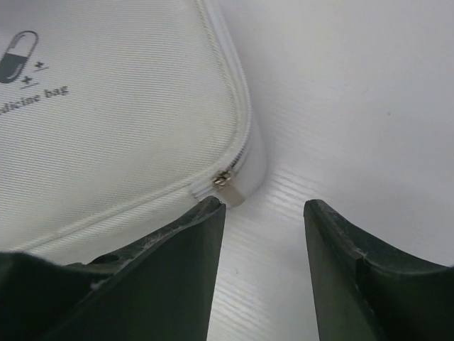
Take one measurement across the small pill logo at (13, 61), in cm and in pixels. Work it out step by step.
Real size ≈ 3.8 cm
Edge pixels: (2, 82), (30, 31)
Size in pixels = √((30 - 2)² + (82 - 31)²) = 58 px
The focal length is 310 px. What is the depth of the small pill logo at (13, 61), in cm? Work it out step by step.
Distance = focal length · real size / size in pixels = 310 · 3.8 / 58 = 20.3 cm
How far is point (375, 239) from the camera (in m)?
0.093
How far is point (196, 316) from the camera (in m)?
0.103
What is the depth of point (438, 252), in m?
0.237
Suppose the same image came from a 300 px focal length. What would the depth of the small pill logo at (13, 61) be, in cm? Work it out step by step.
Distance = focal length · real size / size in pixels = 300 · 3.8 / 58 = 19.7 cm
